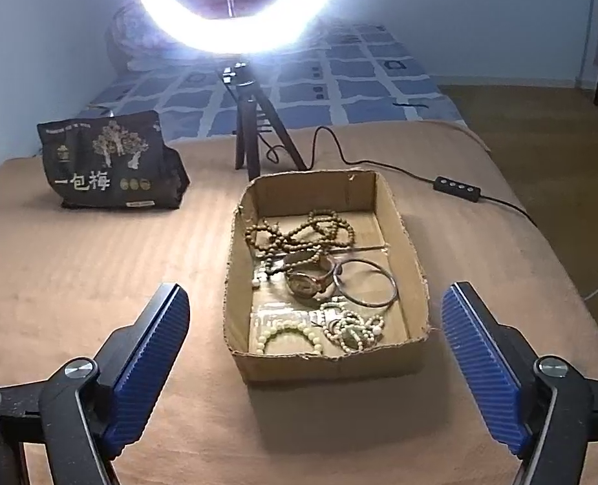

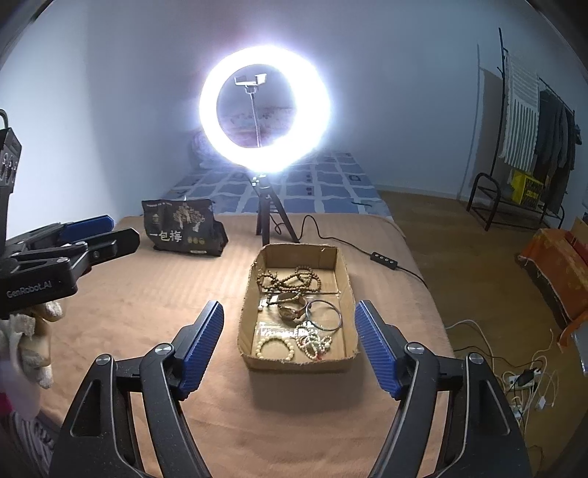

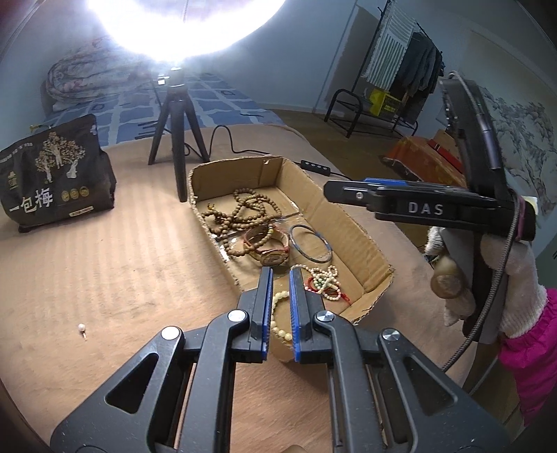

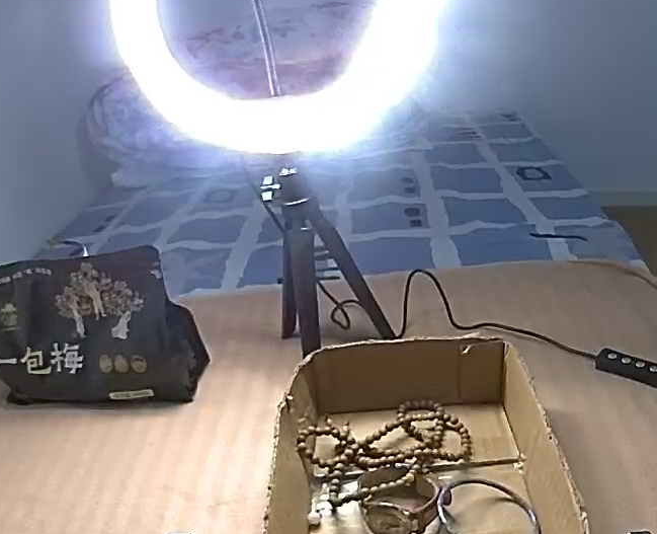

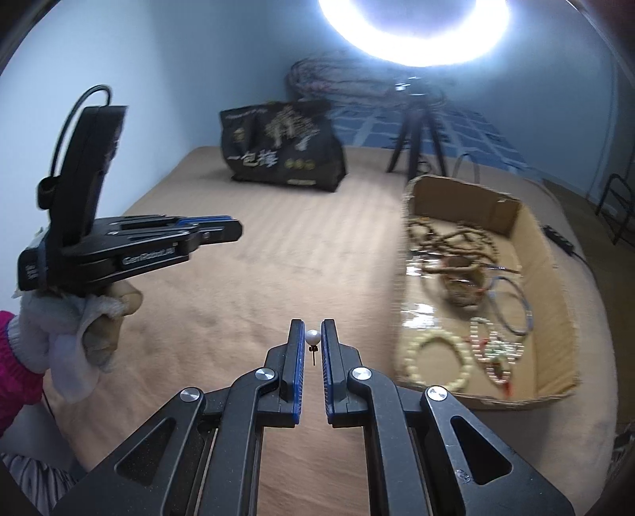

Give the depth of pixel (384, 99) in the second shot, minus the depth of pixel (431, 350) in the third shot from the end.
108.2 cm

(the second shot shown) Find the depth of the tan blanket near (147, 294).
43.6 cm

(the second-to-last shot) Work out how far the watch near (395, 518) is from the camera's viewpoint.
36.4 cm

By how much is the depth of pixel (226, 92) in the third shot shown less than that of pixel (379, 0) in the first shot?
62.4 cm

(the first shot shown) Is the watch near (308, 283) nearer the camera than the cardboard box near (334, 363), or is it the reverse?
the cardboard box

